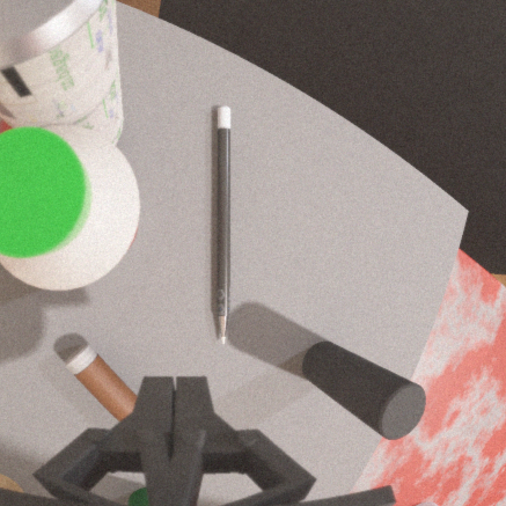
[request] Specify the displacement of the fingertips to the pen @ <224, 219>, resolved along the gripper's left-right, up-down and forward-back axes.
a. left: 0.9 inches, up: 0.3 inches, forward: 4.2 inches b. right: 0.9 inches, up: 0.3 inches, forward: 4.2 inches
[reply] b.
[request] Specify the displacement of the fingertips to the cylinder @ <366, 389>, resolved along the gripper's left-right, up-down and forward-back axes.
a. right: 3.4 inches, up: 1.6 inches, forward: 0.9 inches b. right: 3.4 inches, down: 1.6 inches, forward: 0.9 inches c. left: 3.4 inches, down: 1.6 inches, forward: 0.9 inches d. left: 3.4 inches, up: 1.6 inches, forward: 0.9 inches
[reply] b.
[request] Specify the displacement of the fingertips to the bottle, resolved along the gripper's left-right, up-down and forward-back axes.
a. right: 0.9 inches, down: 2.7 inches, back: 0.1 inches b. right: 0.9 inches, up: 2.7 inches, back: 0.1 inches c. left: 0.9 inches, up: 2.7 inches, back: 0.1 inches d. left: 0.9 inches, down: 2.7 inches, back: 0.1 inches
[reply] c.
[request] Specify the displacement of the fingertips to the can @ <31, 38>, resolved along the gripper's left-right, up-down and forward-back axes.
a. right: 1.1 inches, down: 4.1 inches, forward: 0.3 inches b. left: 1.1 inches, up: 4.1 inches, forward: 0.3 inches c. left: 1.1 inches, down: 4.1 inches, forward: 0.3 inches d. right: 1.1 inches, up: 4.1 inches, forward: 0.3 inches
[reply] b.
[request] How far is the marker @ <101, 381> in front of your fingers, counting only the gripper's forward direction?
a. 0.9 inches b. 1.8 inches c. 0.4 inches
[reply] b.
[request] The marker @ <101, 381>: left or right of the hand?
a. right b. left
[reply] b.
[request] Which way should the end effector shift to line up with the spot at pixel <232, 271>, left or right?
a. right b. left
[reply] a.
